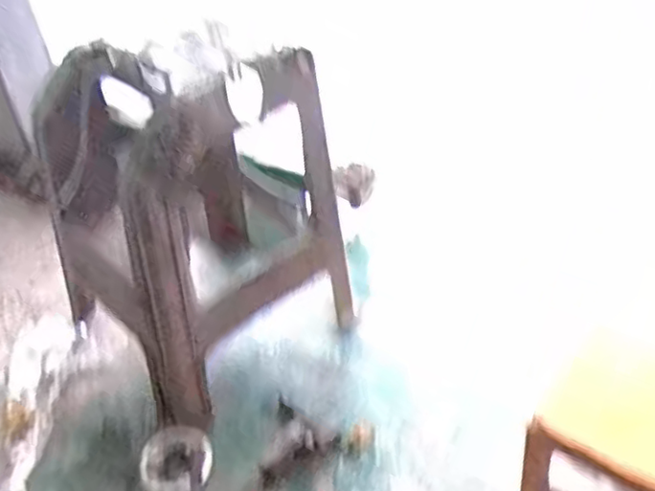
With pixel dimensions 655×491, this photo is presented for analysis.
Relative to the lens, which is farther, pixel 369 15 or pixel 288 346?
pixel 369 15

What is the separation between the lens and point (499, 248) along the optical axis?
5.655 feet

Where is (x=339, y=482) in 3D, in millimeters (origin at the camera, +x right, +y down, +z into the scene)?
(21, 413, 1196)

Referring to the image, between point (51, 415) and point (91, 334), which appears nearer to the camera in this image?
point (51, 415)

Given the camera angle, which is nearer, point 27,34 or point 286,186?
point 286,186

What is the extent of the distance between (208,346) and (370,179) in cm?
70.4

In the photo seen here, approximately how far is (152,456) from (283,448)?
0.23 meters

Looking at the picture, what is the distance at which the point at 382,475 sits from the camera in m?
1.20

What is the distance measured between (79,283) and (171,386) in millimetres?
408

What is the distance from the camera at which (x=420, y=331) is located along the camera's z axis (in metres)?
1.54

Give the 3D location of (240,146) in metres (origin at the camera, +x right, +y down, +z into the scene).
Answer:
(-0.207, -0.235, 1.637)

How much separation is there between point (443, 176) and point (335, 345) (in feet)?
1.97

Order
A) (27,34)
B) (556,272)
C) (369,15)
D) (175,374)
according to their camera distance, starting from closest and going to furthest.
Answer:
(175,374) → (556,272) → (369,15) → (27,34)

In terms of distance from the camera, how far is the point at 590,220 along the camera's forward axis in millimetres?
1700

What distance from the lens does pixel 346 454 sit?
1.23 metres

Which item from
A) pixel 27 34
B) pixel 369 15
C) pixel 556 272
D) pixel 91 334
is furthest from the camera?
pixel 27 34

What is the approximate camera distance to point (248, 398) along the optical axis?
131.4 cm

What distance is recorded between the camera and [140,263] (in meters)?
1.17

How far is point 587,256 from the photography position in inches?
65.57

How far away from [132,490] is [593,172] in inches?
52.54

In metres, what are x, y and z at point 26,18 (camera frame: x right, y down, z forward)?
(-0.982, -0.740, 2.230)

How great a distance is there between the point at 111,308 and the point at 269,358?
0.40 metres

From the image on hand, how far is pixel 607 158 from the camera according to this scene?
71.73 inches
